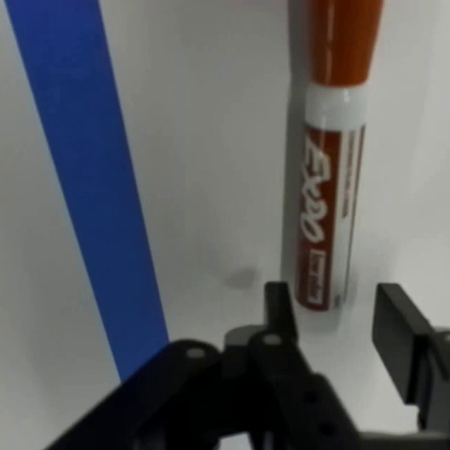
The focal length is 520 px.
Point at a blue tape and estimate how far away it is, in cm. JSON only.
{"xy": [58, 25], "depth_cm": 14.0}
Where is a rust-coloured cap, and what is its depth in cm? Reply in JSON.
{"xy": [342, 25], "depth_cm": 13.0}
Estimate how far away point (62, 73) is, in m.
0.147
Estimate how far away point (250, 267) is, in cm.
18.9
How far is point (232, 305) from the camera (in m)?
0.200
